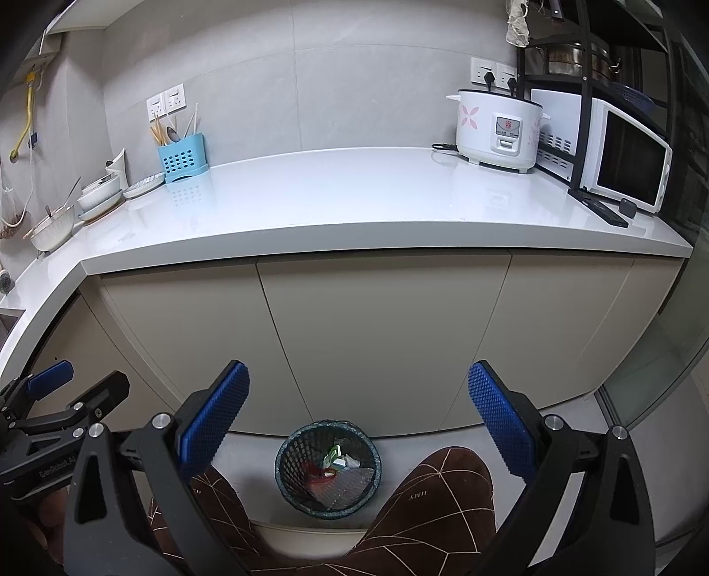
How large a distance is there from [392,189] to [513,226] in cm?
19.6

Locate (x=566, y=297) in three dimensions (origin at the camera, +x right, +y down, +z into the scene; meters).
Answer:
(0.410, 0.017, 0.436)

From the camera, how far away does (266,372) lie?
54.8cm

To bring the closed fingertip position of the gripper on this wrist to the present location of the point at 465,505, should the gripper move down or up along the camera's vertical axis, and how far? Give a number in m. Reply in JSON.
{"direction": "down", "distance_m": 0.270}

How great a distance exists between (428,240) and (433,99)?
600 millimetres

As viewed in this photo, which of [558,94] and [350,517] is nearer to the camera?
[558,94]

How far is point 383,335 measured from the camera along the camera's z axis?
1.560 ft

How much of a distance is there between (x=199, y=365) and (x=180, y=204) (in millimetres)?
365

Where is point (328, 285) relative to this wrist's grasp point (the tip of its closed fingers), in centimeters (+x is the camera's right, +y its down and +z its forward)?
(-5.0, -4.2, 27.4)

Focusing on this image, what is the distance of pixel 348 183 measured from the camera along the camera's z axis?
1.471 feet

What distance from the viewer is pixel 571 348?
21.90 inches

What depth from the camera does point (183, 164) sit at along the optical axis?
65.5 centimetres

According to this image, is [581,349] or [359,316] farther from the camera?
[581,349]

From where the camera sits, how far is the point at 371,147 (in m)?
0.746

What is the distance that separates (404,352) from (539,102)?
0.809 meters

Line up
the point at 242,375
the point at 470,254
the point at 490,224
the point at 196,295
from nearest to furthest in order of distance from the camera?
the point at 242,375 → the point at 490,224 → the point at 470,254 → the point at 196,295

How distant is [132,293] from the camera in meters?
0.399

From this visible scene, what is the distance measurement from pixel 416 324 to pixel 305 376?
0.266 metres

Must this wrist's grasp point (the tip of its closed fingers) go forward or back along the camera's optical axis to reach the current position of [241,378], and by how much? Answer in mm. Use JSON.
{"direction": "back", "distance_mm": 29}

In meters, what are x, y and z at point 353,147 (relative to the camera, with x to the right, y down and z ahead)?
(-0.025, -0.427, 0.748)

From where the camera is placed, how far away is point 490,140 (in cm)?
52.3

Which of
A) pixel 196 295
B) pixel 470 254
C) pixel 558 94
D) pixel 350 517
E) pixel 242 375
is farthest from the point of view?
pixel 350 517

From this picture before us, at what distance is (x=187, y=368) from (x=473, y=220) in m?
0.677

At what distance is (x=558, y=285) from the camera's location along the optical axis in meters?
0.416

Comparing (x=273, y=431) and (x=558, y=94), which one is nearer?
(x=558, y=94)

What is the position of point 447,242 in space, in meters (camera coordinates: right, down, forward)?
(0.112, -0.061, 0.342)

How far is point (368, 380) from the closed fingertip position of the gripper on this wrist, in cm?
46.7
